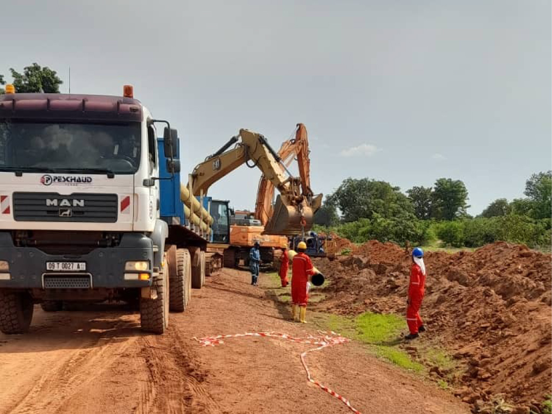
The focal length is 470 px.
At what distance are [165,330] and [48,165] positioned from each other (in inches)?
124

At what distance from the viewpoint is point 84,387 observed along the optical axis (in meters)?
4.90

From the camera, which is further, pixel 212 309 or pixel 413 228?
pixel 413 228

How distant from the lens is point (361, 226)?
166 feet

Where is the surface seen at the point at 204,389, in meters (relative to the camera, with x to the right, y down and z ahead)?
(-0.76, 1.95, 5.04)

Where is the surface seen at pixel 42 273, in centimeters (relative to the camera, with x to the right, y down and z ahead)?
(-312, 88, 632)

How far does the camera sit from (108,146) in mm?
6637

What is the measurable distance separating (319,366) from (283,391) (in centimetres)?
144

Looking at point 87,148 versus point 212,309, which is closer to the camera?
point 87,148

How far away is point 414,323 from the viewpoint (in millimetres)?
9141

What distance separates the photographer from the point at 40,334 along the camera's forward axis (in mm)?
7398

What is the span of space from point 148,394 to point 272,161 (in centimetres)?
1125

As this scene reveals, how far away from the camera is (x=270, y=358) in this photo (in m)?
6.51

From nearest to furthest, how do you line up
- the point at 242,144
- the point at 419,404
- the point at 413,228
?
1. the point at 419,404
2. the point at 242,144
3. the point at 413,228

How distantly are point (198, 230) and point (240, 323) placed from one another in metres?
5.95

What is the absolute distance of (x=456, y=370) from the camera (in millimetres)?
7266

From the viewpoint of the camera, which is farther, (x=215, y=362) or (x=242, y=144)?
(x=242, y=144)

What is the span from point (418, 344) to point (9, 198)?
7.25 metres

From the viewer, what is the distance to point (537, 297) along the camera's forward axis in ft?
28.5

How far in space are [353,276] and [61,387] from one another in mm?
13209

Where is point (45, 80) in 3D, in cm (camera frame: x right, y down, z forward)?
(-659, -361, 1349)

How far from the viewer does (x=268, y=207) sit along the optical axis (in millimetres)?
22062

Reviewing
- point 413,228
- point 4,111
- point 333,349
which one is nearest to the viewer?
point 4,111
